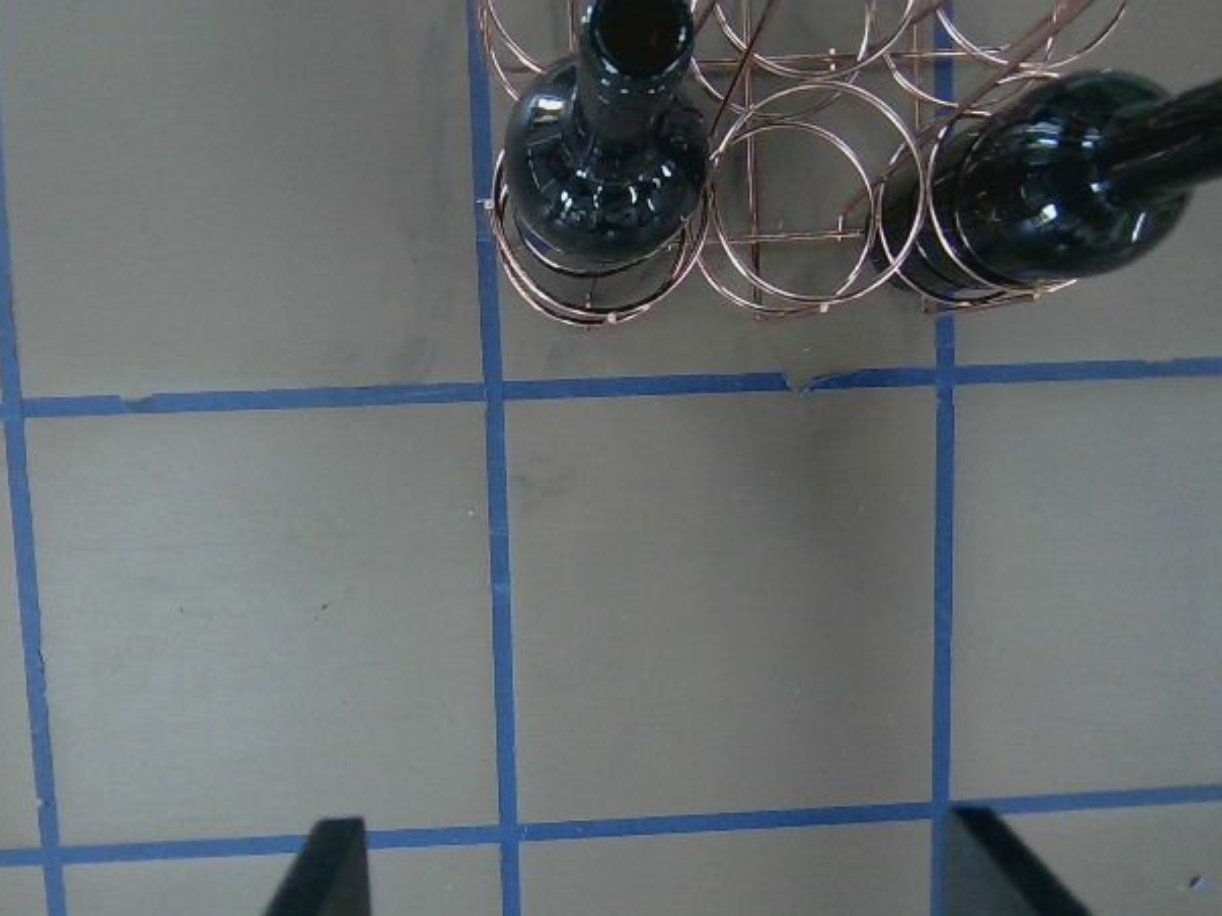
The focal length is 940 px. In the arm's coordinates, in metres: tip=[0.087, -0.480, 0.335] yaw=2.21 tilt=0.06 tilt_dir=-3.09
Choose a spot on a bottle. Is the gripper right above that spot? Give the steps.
Bottle: pixel (606, 150)
Going straight down, the gripper lands at: (583, 568)
Offset right in the picture ≈ 0.003 m
Offset up in the picture ≈ 0.156 m
Picture right, in the arm's axes = (cos(yaw), sin(yaw)) = (cos(2.21), sin(2.21)) = (-0.597, 0.803)
Picture up, in the arm's axes = (-sin(yaw), cos(yaw)) = (-0.803, -0.597)
Move = offset right × picture right + offset up × picture up = 0.003 × (-0.597, 0.803) + 0.156 × (-0.803, -0.597) = (-0.127, -0.091) m
Target = tip + move = (0.087, -0.480) + (-0.127, -0.091) = (-0.040, -0.571) m
Distance to move = √((-0.127)² + (-0.091)²) = 0.156 m
Lined up (within 0.02 m)? 0.156 ≥ 0.02, so no
